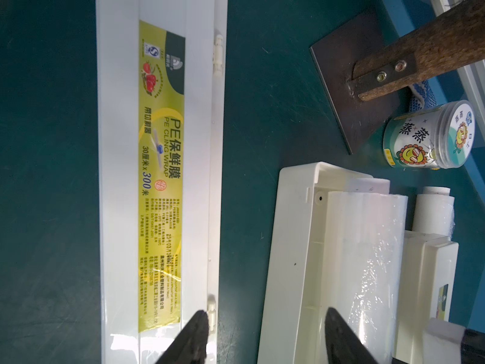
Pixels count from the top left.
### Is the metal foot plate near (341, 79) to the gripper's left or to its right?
Right.

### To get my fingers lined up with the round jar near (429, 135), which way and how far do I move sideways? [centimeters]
21.9 cm to the right.

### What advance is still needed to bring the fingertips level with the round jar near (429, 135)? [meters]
Approximately 0.216 m.

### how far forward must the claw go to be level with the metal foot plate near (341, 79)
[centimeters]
Approximately 24.2 cm.

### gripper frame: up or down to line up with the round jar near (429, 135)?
Up.

